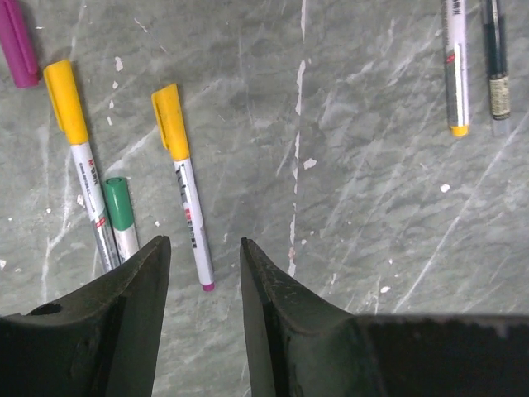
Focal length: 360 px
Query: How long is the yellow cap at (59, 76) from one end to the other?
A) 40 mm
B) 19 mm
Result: A)
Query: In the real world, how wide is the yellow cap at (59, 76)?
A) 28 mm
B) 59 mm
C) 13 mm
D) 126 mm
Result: C)
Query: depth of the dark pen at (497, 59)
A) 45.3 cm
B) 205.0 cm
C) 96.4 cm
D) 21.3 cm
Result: D)
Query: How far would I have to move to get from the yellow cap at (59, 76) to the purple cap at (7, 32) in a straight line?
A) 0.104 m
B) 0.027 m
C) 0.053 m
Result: B)
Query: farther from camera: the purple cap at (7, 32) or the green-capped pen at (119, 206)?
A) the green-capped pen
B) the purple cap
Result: A)
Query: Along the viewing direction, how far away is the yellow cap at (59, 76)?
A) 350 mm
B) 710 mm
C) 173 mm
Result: C)
